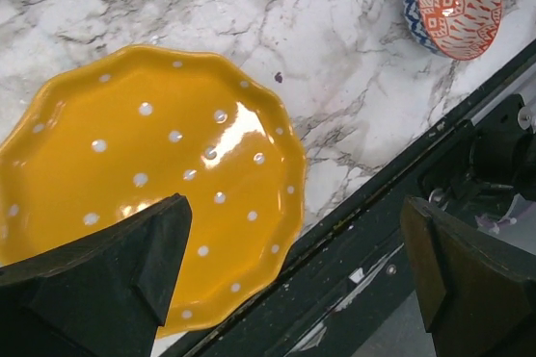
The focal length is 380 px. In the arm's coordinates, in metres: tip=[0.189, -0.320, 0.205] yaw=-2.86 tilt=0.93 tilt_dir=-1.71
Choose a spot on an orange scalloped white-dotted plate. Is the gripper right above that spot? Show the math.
Orange scalloped white-dotted plate: pixel (142, 125)
Where the gripper would land: (208, 175)
Gap right in the picture ~ -0.043 m
Gap up in the picture ~ 0.035 m
Picture right, in the arm's axes = (cos(yaw), sin(yaw)) = (cos(-2.86), sin(-2.86)) = (-0.961, -0.278)
Picture up, in the arm's axes = (-sin(yaw), cos(yaw)) = (0.278, -0.961)
Move = gap right * picture right + gap up * picture up = -0.043 * (-0.961, -0.278) + 0.035 * (0.278, -0.961) = (0.051, -0.022) m
Goal = tip + move = (0.189, -0.320) + (0.051, -0.022) = (0.240, -0.342) m
Distance to move = sqrt(0.051**2 + (-0.022)**2) = 0.056 m
Lined up (within 0.02 m)? 0.056 >= 0.02, so no
